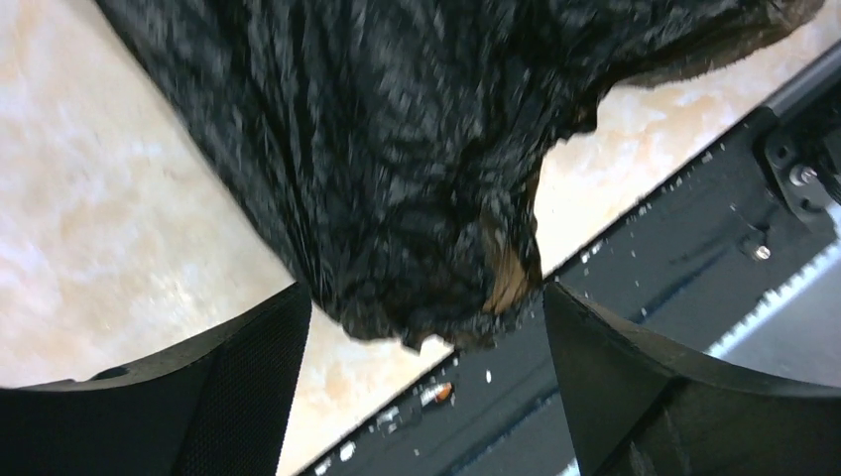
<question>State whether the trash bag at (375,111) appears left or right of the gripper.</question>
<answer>left</answer>
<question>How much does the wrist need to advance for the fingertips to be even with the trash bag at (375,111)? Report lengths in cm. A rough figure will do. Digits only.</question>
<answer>7</answer>
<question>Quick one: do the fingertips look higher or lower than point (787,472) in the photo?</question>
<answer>higher</answer>
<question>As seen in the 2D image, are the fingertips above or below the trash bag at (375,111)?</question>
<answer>below</answer>
